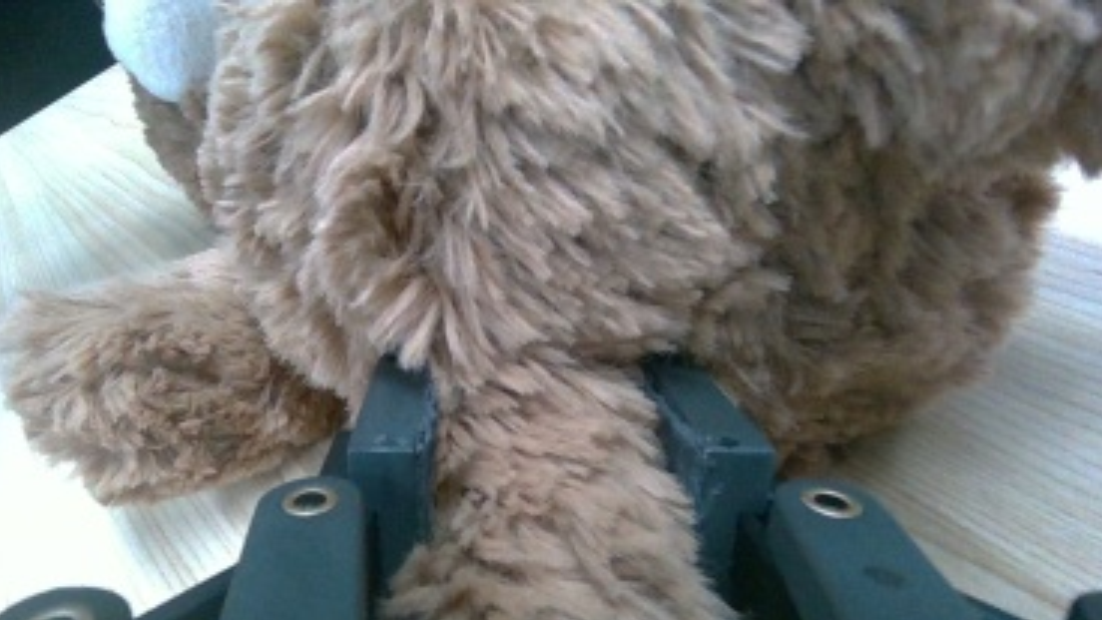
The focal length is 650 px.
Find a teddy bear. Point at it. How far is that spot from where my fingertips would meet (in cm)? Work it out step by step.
Where the fingertips would meet: pixel (526, 397), depth ≈ 11.2 cm
Teddy bear: pixel (561, 570), depth ≈ 6.7 cm
Ahead = object depth − fingertip depth = 6.7 − 11.2 = -4.5 cm
Right of the fingertips ≈ 0.0 cm
Down from the fingertips ≈ 1.5 cm
Total distance = √(ahead² + right² + down²) = √((-4.5)² + 0.0² + 1.5²) = 4.7 cm
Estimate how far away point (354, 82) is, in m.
0.076
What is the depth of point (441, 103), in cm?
7.5
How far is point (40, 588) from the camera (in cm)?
16.6
